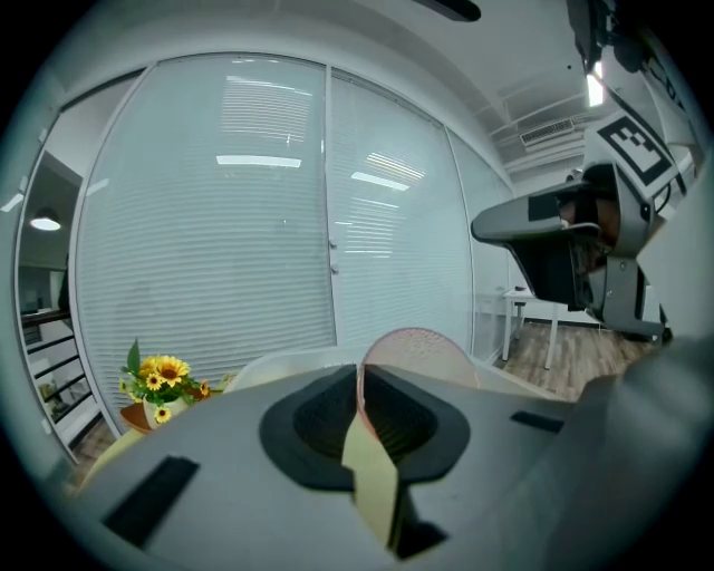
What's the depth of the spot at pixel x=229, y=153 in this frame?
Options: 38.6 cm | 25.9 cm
38.6 cm
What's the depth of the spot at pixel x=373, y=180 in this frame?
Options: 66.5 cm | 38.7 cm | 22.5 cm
66.5 cm
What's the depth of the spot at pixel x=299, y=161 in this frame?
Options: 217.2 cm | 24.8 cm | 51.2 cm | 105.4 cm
51.2 cm
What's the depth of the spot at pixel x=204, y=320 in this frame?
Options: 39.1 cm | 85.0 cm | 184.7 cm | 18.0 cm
39.1 cm
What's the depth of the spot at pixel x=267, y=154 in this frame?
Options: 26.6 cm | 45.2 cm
45.2 cm
